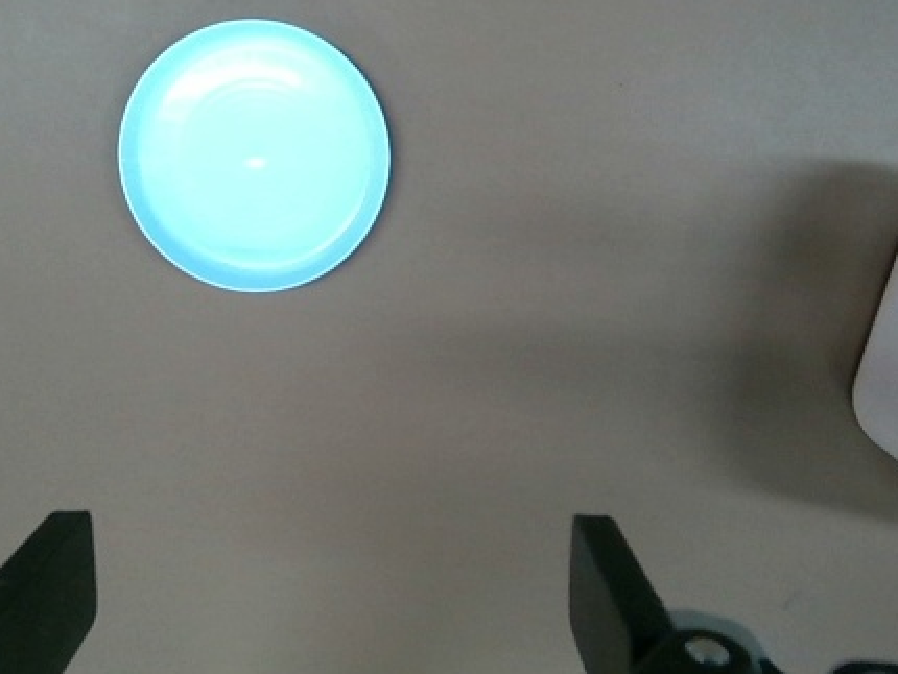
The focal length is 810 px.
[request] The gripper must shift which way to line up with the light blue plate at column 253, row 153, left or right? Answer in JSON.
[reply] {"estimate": "left"}
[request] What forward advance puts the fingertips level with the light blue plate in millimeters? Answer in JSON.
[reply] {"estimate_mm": 410}
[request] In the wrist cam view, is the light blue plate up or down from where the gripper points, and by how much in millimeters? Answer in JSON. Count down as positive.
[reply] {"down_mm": -98}
